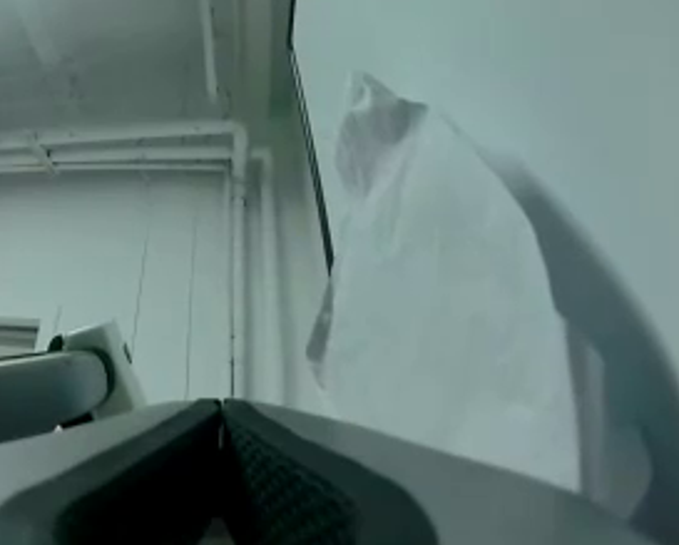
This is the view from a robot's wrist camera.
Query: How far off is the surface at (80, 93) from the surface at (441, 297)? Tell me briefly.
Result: Just about 310.6 centimeters.
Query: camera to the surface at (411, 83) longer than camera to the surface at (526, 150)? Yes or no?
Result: Yes
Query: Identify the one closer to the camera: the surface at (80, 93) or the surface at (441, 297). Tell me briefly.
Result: I'd say the surface at (441, 297).
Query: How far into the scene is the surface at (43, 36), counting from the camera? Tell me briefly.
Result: Depth: 166.4 centimeters.
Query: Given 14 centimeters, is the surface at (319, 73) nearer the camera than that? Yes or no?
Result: No
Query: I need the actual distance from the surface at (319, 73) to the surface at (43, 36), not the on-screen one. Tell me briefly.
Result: approx 266.6 centimeters
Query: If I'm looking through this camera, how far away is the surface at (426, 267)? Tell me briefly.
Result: 14.7 centimeters.
